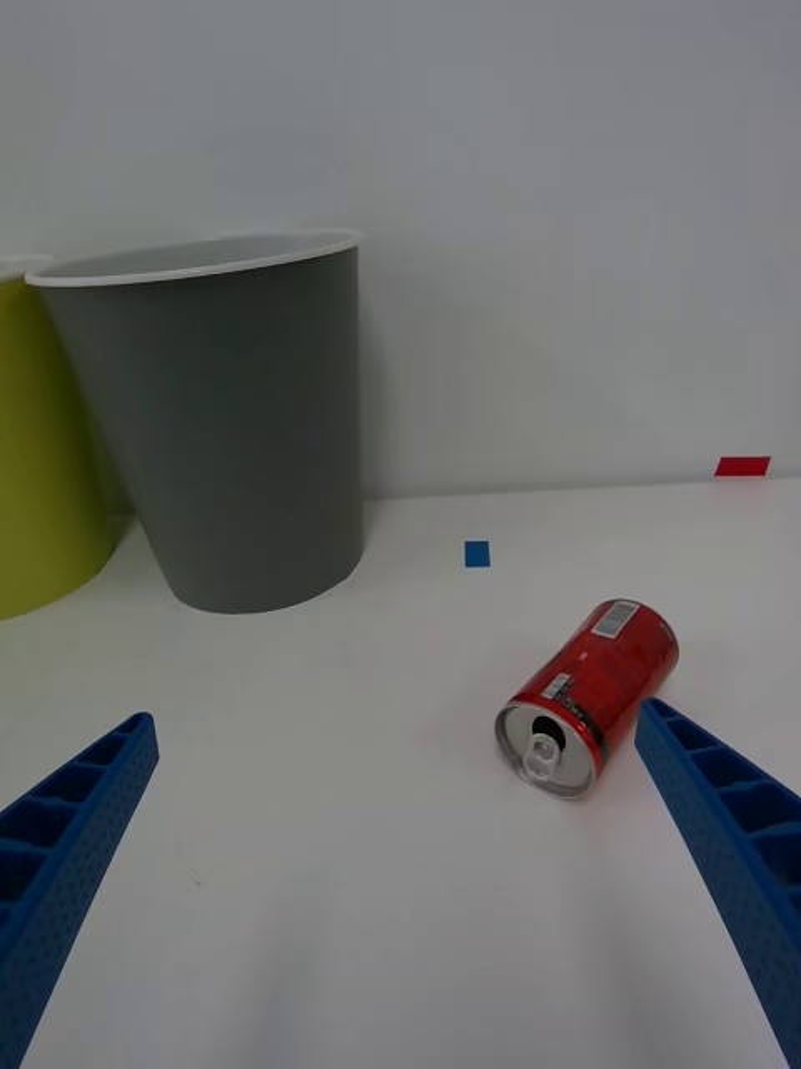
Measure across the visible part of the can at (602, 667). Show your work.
Actual size ≈ 11.1 cm
Opposite edges: (526, 778), (645, 605)
Apparent size = √((645 − 526)² + (778 − 605)²) = 210 px
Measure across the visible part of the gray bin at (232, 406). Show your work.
Actual size ≈ 28.0 cm
Opposite edges: (192, 244), (232, 611)
Apparent size = √((232 − 192)² + (611 − 244)²) = 369 px
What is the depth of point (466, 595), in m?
0.465
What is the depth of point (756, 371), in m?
0.538
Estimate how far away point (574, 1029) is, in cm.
23.0
